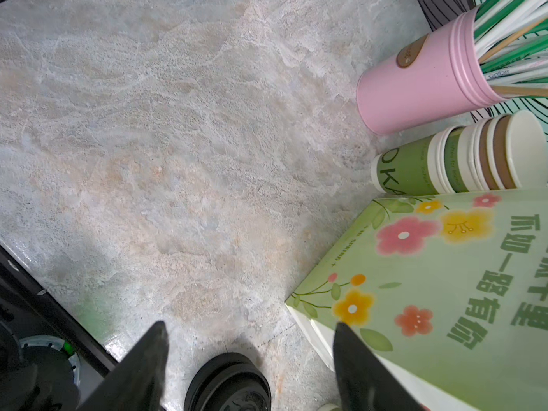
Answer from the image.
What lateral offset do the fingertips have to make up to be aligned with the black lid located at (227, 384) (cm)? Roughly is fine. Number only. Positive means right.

-2

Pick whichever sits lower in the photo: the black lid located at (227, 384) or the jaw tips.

the black lid located at (227, 384)

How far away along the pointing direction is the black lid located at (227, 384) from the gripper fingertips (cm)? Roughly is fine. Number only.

9

